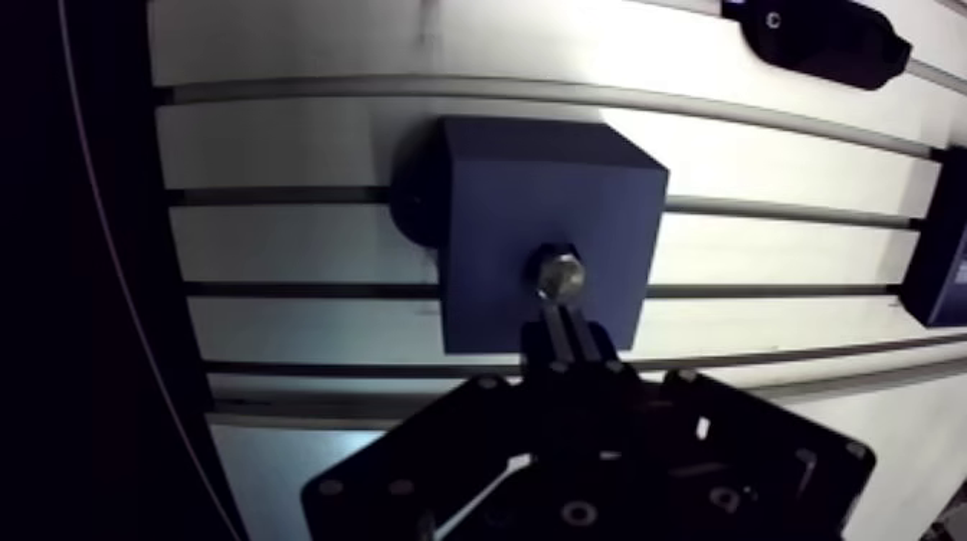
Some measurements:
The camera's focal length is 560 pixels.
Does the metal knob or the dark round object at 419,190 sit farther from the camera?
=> the dark round object
